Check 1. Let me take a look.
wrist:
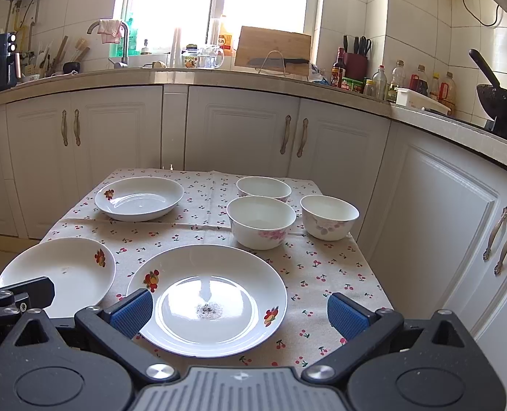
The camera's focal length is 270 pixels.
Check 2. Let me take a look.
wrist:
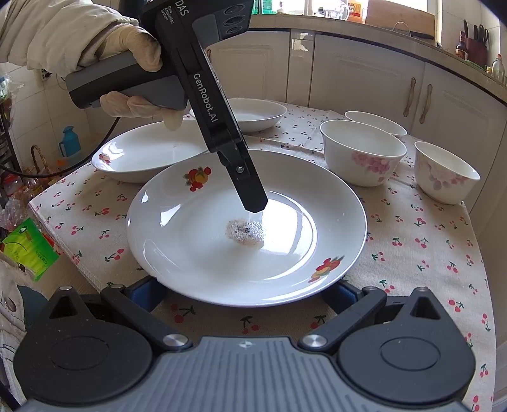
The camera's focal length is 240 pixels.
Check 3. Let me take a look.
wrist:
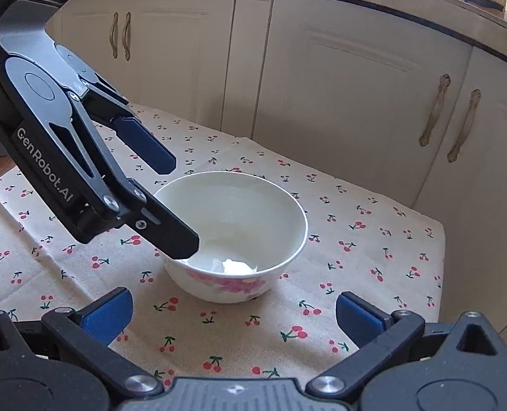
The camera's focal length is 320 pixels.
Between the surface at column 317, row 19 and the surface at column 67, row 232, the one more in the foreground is the surface at column 67, row 232.
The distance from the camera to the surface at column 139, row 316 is 19 cm.
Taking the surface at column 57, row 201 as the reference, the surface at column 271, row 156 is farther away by 30 cm.
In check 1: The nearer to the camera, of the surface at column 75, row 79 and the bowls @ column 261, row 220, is the bowls @ column 261, row 220.
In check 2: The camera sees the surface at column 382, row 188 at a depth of 26 cm.
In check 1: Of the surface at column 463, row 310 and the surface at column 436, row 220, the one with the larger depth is the surface at column 436, row 220.
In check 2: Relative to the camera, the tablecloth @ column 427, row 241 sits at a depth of 18 cm.
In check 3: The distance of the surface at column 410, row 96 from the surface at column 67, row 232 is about 55 cm.
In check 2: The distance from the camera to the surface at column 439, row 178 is 21 cm.
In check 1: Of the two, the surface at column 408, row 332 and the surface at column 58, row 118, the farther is the surface at column 58, row 118.
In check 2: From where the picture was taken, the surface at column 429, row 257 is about 17 cm away.
